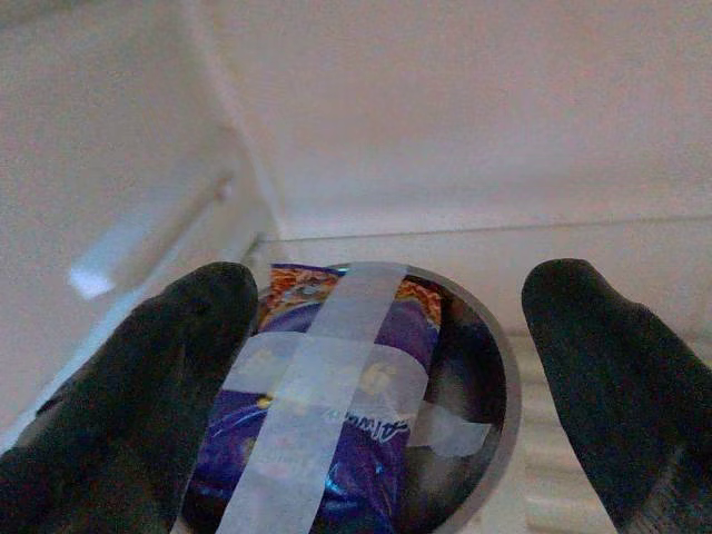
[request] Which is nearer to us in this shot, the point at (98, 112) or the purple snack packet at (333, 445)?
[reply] the purple snack packet at (333, 445)
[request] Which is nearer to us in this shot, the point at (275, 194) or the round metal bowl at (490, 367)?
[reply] the round metal bowl at (490, 367)
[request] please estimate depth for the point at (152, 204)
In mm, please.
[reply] around 230 mm
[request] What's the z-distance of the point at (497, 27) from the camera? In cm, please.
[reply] around 21.8 cm
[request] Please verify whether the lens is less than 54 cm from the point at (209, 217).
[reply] yes
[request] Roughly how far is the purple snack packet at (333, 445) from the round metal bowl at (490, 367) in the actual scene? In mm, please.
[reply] around 71 mm
